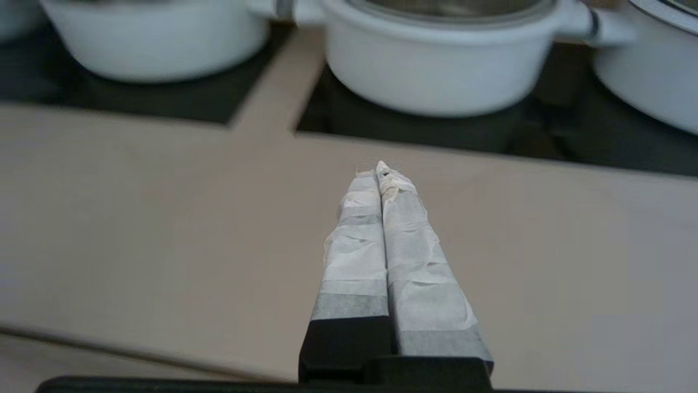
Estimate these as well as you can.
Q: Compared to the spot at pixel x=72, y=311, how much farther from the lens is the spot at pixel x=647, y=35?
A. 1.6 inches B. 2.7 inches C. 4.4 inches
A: C. 4.4 inches
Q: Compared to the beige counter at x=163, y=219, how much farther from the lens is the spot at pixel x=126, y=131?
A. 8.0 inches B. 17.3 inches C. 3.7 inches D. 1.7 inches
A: C. 3.7 inches
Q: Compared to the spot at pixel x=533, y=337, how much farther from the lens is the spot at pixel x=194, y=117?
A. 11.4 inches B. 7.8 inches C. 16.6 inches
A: B. 7.8 inches
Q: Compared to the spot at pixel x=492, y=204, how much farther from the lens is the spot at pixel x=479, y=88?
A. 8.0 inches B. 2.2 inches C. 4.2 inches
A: B. 2.2 inches
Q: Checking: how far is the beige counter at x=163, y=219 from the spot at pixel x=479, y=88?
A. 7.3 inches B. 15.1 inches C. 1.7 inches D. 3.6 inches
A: B. 15.1 inches
